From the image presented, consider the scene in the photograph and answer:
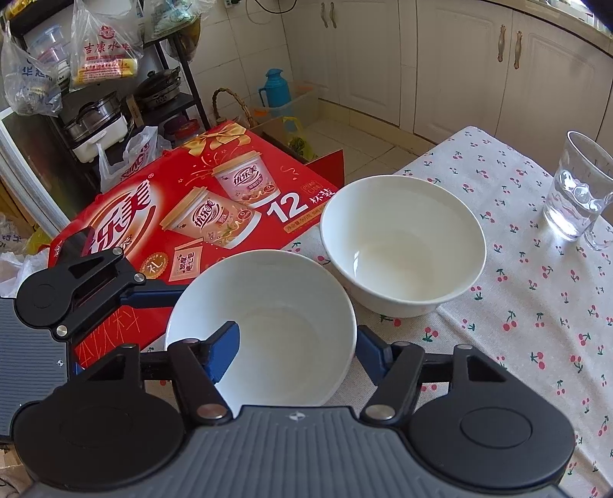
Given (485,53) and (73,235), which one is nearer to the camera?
(73,235)

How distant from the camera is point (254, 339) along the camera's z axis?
16.6 cm

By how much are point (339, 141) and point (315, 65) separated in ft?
1.593

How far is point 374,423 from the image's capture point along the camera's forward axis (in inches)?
2.06

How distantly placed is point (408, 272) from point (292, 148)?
1.109m

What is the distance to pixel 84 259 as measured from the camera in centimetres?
14.9

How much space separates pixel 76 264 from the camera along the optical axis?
0.143 m

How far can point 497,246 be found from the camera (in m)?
0.212

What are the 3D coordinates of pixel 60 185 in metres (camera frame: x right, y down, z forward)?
(-0.889, -0.293, 0.769)

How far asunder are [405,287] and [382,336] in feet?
0.145

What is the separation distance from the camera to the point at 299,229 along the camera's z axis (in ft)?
0.948

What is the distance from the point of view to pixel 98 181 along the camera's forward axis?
3.079 feet

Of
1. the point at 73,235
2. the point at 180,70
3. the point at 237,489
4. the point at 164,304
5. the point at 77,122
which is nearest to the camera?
the point at 237,489

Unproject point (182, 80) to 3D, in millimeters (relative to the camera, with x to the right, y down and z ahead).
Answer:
(-528, -846, 1049)

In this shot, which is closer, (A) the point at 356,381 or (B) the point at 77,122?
(A) the point at 356,381

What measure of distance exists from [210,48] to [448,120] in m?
1.180

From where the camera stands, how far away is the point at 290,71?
4.745ft

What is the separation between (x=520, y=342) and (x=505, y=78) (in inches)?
37.76

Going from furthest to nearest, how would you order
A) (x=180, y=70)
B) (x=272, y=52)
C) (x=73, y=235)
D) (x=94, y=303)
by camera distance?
(x=272, y=52), (x=180, y=70), (x=73, y=235), (x=94, y=303)

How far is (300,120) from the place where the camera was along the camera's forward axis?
4.573ft

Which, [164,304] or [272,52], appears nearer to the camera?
[164,304]

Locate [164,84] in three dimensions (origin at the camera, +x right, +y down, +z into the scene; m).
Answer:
(-0.555, -0.748, 0.932)

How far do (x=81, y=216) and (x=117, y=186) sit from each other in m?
0.084
